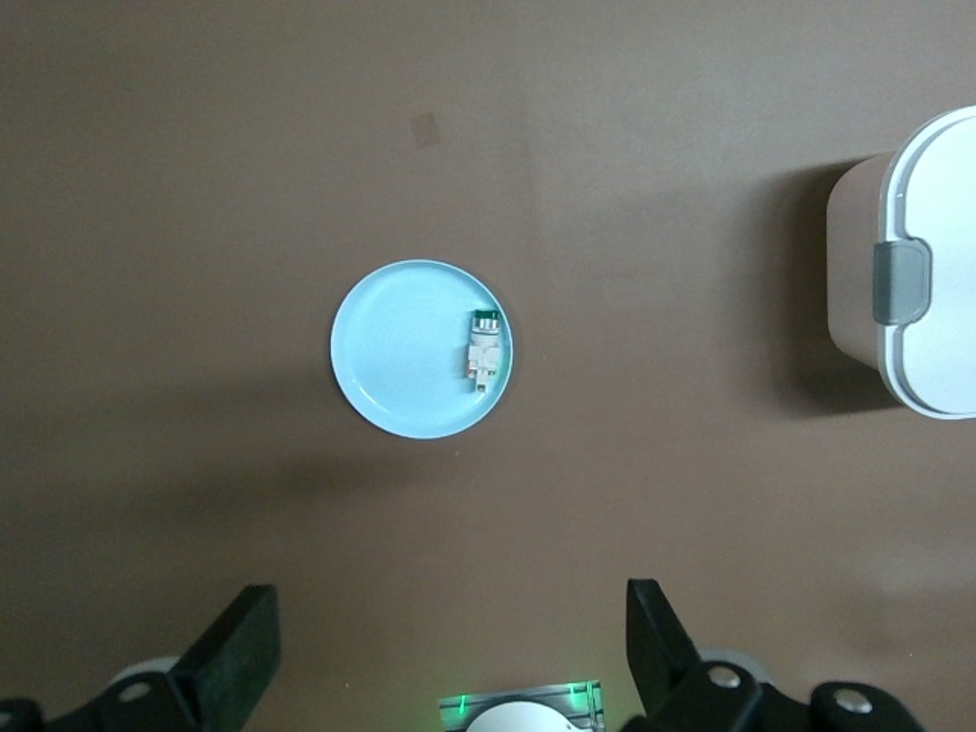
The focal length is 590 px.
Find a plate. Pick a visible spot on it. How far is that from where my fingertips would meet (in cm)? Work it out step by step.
Where the fingertips would meet: at (456, 595), depth ~ 16.4 cm
Plate: at (401, 328), depth ~ 60.9 cm
Forward = object depth - fingertip depth = 60.9 - 16.4 = 44.5 cm
Right of the fingertips ~ -8.4 cm
Down from the fingertips ~ -10.7 cm
Straight-line distance = sqrt(forward**2 + right**2 + down**2) = sqrt(44.5**2 + (-8.4)**2 + (-10.7)**2) = 46.5 cm
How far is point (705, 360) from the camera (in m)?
0.62
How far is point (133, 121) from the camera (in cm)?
56.7
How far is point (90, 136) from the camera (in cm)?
57.0
